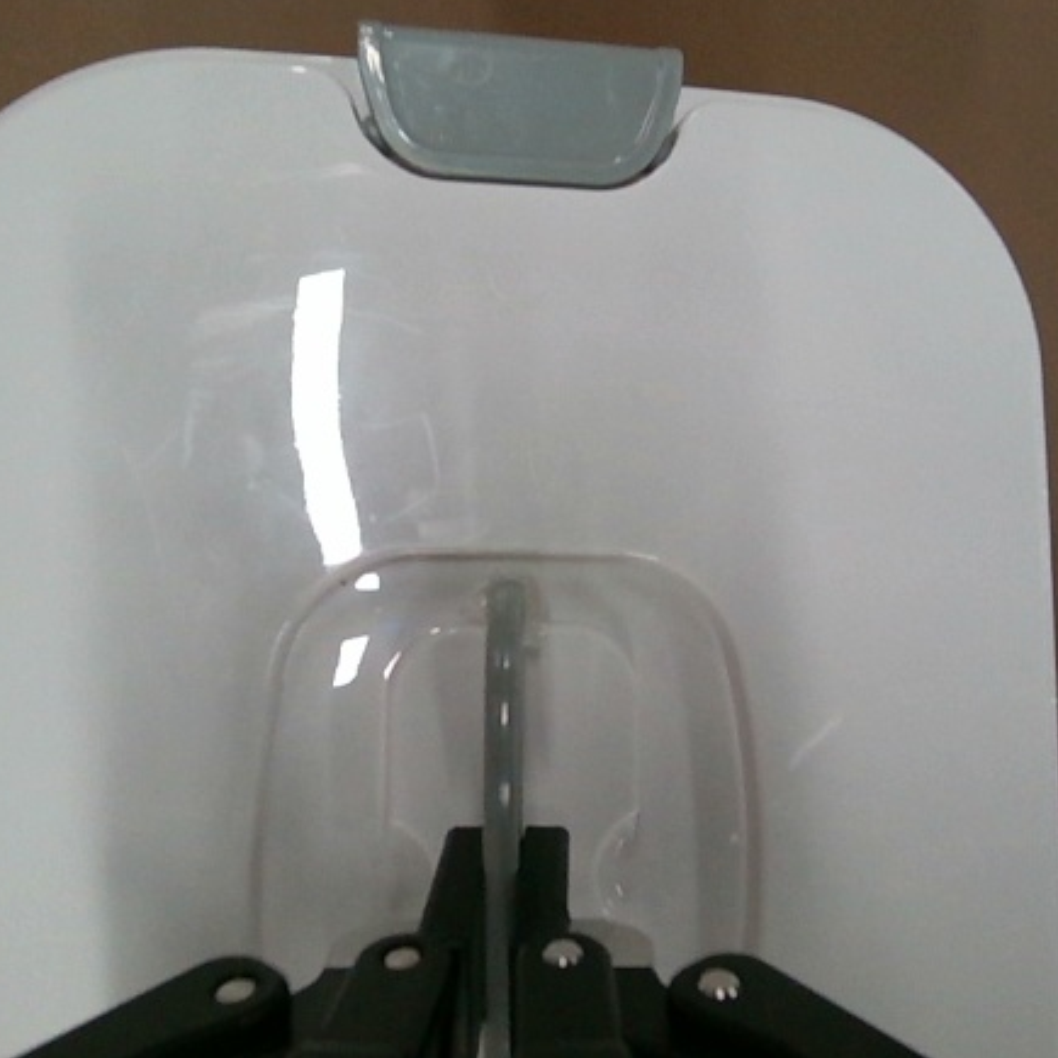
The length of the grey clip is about 2.4 inches.
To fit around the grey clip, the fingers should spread 1.1 inches.
